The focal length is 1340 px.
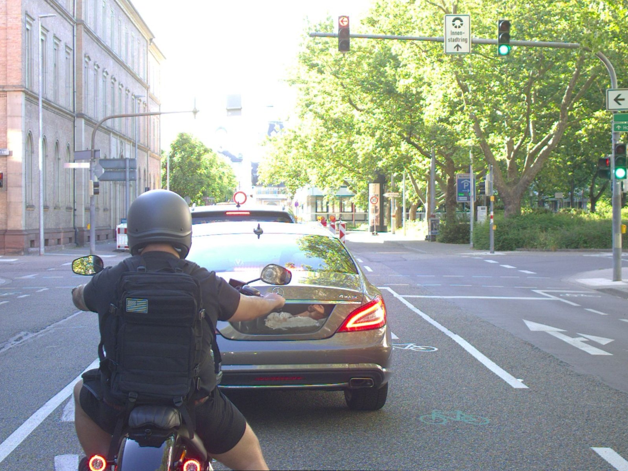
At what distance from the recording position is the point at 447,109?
59428 millimetres

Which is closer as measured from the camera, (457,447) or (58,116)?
(457,447)

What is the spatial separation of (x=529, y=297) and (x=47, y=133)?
29.9 m

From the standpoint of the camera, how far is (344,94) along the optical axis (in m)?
76.3

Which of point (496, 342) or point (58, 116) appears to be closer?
point (496, 342)

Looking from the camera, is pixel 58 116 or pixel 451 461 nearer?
pixel 451 461

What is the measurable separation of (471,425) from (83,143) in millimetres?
51214

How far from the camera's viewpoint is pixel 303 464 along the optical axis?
8127 millimetres

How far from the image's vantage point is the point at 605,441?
29.9ft

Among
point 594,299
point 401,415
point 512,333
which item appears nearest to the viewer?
point 401,415

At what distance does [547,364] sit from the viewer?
13.8 metres

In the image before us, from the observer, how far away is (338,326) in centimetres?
921

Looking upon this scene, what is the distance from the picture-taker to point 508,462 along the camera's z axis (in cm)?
834

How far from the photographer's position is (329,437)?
30.4 ft

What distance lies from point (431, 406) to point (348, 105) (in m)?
66.9

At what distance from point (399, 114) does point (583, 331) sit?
5281cm

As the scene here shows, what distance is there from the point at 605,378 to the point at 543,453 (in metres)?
4.32

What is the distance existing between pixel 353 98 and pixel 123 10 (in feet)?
45.8

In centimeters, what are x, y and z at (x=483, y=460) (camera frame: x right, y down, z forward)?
(106, 140, 844)

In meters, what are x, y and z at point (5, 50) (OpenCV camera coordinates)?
(-11.06, -6.58, 48.05)

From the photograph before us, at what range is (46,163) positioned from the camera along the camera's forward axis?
2003 inches

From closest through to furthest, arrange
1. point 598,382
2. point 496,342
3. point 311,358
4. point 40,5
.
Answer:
point 311,358 < point 598,382 < point 496,342 < point 40,5

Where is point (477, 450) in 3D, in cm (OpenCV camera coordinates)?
(106, 139, 879)
